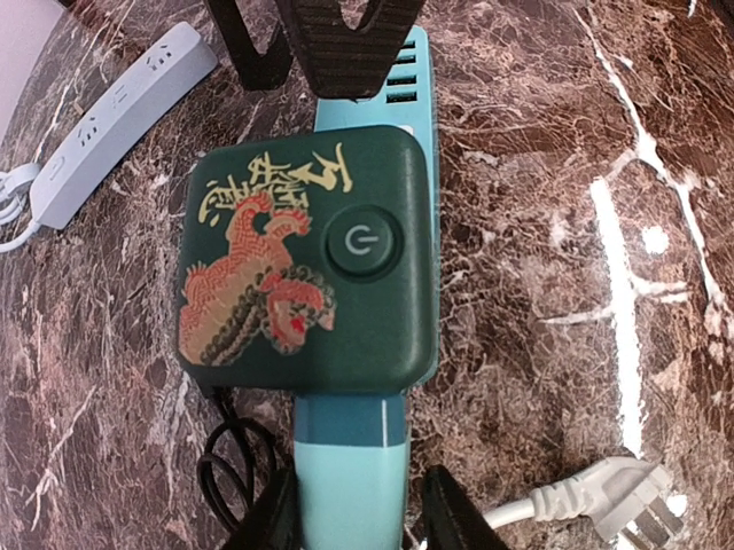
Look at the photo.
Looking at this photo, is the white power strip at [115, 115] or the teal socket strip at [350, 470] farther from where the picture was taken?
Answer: The white power strip
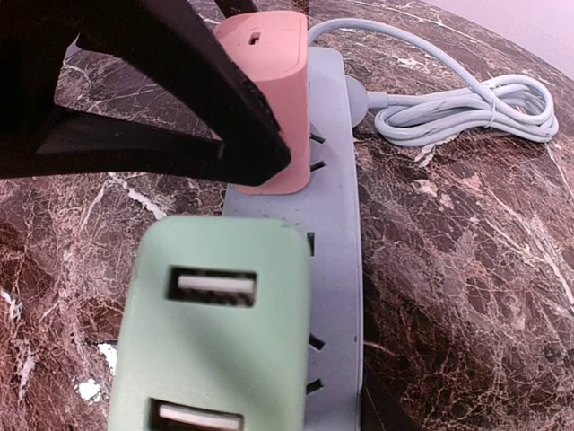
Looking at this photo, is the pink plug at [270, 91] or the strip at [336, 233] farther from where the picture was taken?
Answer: The strip
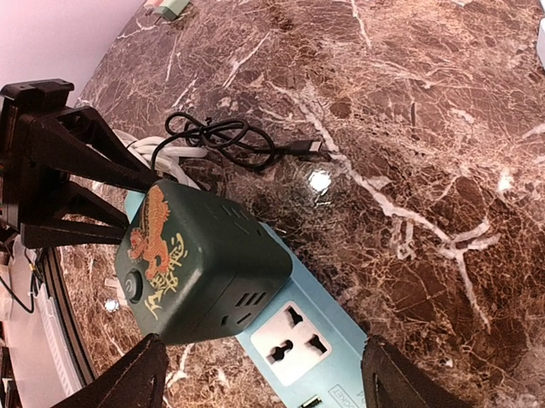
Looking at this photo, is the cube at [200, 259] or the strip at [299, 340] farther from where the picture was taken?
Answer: The strip
